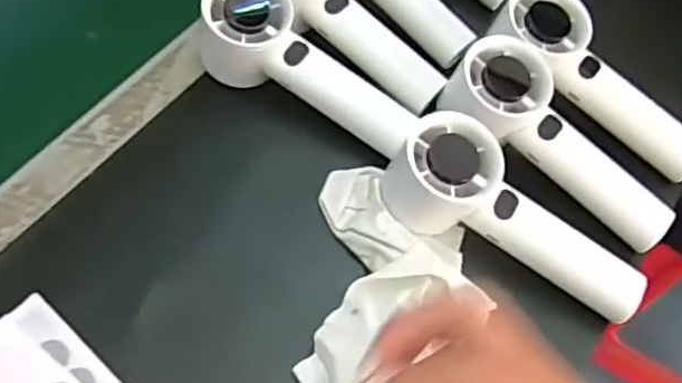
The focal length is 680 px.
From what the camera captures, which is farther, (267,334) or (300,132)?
(300,132)

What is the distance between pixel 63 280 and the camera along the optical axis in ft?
1.26

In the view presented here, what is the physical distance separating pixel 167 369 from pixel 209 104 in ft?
0.58

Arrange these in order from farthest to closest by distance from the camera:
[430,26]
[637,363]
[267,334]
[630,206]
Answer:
[637,363] → [430,26] → [630,206] → [267,334]

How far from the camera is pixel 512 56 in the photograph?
0.43 meters

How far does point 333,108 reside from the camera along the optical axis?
0.43 meters

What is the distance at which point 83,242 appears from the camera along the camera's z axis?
39.6 centimetres

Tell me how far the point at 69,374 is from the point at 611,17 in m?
0.49

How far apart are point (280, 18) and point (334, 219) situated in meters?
0.13

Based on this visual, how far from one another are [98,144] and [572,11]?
1.053ft

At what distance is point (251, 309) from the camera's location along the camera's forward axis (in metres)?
0.39

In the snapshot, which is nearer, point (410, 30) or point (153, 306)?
point (153, 306)

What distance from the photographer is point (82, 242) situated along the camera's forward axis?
15.61 inches

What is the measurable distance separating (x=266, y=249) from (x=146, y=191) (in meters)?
0.08

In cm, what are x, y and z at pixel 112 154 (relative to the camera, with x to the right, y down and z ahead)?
(-14.6, -2.4, 42.8)

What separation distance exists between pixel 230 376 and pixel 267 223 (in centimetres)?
9.6

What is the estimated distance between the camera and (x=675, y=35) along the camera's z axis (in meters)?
0.54

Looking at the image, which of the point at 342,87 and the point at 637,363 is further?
the point at 637,363

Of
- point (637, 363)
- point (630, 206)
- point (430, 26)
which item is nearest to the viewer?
point (630, 206)

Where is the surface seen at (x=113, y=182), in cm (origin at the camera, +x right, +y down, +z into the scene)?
(-14.2, -0.6, 41.8)

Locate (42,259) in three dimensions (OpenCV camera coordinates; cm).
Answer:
(-17.3, 3.9, 38.9)

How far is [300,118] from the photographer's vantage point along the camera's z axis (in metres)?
0.45

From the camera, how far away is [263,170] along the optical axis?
1.430ft
